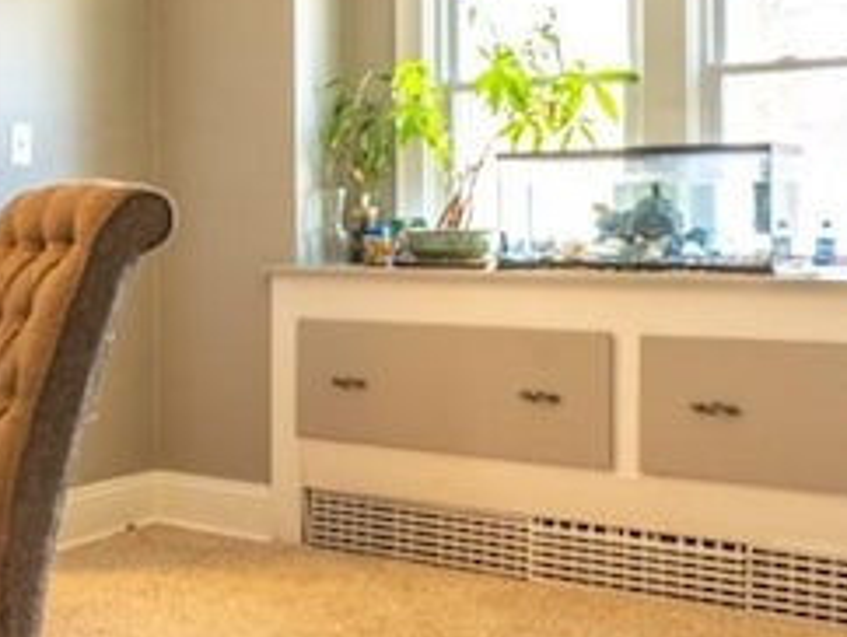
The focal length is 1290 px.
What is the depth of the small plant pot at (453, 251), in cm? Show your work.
Opposite edges: (399, 247), (496, 251)
Physical span ≈ 28.6 cm
Span in the image = √((496 - 399)² + (251 - 247)²) = 97 px
Depth = focal length × physical span / span in the image = 1290 × 28.6 / 97 = 380.4 cm
